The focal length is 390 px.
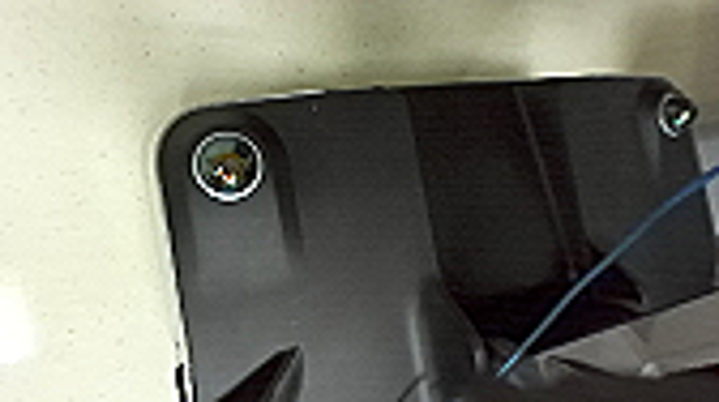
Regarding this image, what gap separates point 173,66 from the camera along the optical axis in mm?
565

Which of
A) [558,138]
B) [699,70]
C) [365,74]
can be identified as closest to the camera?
[558,138]

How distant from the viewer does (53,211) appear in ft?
1.713

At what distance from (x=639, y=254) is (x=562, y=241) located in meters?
0.098

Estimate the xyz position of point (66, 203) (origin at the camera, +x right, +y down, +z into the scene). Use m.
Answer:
(-0.397, 0.003, 0.526)

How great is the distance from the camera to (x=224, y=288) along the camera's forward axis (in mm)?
312

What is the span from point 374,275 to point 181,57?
44.9 centimetres

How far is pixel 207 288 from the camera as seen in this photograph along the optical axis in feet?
1.012

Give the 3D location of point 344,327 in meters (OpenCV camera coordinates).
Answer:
(-0.013, 0.109, 0.335)

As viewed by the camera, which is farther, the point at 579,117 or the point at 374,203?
the point at 579,117

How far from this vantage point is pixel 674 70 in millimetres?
965

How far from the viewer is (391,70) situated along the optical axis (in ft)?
2.259

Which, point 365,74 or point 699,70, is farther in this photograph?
point 699,70

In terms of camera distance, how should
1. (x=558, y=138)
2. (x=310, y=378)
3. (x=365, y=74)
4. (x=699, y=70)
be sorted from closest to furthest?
(x=310, y=378), (x=558, y=138), (x=365, y=74), (x=699, y=70)

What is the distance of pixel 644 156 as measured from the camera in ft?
1.600

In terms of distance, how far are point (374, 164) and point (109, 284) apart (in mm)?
435

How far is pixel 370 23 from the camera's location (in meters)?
0.674

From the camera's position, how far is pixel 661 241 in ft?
1.581

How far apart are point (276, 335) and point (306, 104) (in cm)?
19.9

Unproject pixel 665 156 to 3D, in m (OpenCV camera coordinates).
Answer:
(0.394, -0.058, 0.501)

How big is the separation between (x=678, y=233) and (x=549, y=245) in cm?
18.7

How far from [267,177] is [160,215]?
8.7 centimetres

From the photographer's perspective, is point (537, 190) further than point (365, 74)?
No
